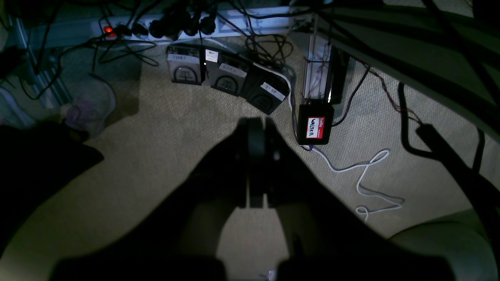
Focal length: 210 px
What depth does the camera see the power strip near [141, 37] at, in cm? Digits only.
58.2
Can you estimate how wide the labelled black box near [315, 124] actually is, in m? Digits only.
0.110
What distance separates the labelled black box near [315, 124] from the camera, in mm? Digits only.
719
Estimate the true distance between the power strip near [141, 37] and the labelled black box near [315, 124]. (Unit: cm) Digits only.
58.3
